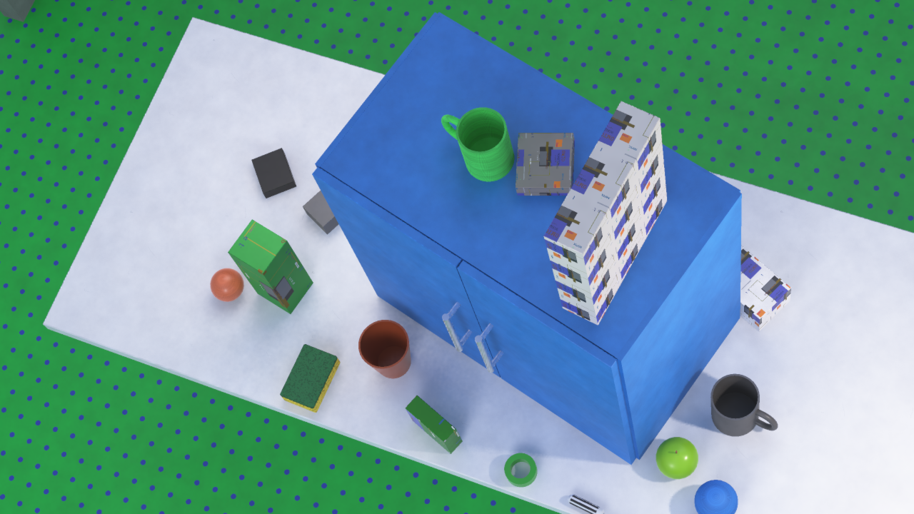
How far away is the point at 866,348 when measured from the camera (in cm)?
281.5

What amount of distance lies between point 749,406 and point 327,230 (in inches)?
30.16

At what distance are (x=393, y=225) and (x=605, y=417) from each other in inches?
17.73

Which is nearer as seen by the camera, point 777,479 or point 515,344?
point 515,344

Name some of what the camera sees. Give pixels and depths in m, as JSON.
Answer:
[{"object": "ball", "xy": [227, 285], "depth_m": 2.955}]

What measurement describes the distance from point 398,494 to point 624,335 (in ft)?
4.08

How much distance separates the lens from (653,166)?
2.25 metres

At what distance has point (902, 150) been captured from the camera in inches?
141.72

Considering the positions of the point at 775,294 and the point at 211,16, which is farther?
the point at 211,16

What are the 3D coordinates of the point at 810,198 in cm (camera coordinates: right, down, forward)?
(71.6, -11.9, 359.1)

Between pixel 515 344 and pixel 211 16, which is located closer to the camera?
pixel 515 344

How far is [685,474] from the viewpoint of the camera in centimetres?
274.2

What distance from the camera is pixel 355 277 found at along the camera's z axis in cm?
298.6

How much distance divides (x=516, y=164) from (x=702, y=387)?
589mm

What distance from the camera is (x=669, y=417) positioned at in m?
2.82

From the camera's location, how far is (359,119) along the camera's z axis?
8.268 feet

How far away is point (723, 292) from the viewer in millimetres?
2647

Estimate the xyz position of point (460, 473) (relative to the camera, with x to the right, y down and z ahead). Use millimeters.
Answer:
(5, 347, 2837)
